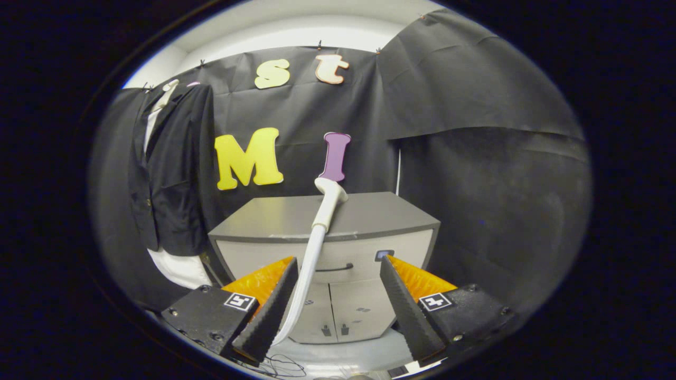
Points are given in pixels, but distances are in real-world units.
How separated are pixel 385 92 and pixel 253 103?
2.194 feet

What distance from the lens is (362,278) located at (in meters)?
0.34

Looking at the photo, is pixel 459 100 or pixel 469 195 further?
pixel 469 195

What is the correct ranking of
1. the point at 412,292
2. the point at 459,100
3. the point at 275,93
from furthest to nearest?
the point at 275,93 → the point at 459,100 → the point at 412,292

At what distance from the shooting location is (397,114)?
2.062 feet

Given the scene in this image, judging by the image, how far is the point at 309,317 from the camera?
0.33 metres

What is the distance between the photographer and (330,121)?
763mm

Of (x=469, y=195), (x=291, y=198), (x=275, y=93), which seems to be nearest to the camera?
(x=469, y=195)

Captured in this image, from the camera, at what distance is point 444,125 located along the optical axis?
399mm

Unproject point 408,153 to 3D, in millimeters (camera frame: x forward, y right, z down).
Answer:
(705, 294, -201)

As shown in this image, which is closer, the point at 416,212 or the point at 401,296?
the point at 401,296

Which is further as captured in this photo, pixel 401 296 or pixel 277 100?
pixel 277 100

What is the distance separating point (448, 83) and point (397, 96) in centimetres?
30.8

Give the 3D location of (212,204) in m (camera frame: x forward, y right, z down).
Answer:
(0.695, -0.683, 0.073)

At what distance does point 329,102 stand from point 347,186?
0.51 metres

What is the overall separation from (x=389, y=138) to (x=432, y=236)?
553 millimetres

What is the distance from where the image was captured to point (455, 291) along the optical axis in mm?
67

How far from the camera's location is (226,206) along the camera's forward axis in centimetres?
74.7

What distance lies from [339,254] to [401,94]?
706 millimetres

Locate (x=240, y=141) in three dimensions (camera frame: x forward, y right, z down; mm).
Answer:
(694, -506, -291)

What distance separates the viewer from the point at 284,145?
0.75 metres

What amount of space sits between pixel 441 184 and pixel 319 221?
45.6cm

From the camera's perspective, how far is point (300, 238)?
29.0cm
